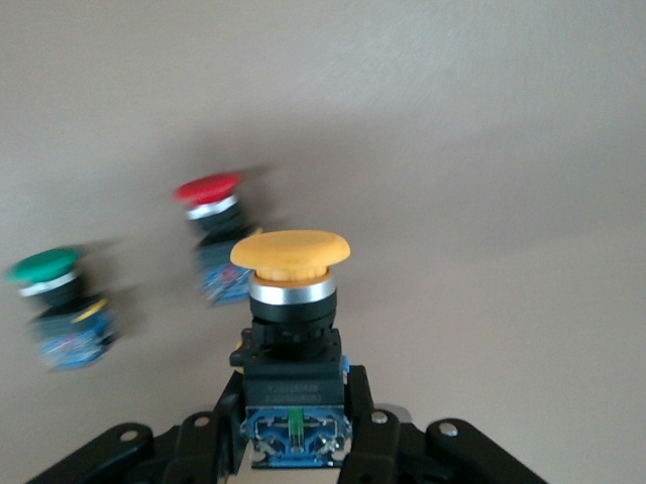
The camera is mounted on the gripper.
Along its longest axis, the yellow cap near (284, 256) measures 1.5 in.
